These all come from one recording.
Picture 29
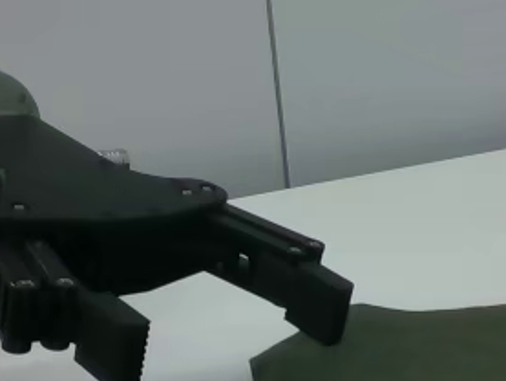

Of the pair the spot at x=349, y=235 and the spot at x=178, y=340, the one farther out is the spot at x=349, y=235.
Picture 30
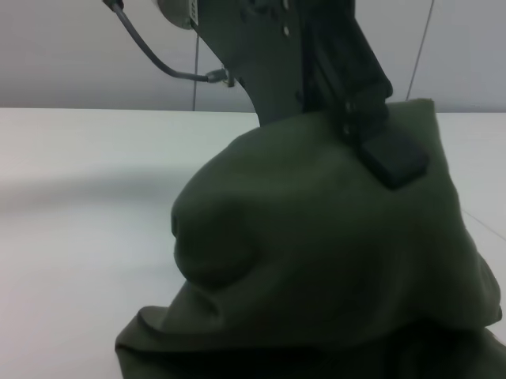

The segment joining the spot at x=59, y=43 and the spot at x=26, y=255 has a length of 42 cm.
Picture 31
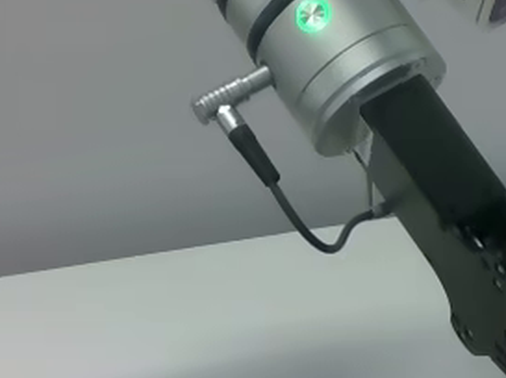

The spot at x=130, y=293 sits 73 cm from the camera.
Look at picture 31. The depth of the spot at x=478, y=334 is 45 cm.
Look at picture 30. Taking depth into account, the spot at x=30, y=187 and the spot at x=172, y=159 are 16 cm apart.
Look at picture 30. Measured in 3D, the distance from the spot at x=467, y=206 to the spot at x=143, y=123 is 43 cm.
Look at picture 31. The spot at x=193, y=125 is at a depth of 84 cm.
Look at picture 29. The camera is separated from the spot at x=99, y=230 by 37 cm.
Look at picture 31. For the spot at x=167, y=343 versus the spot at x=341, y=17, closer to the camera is the spot at x=341, y=17.
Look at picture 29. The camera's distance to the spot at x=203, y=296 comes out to 66 cm.
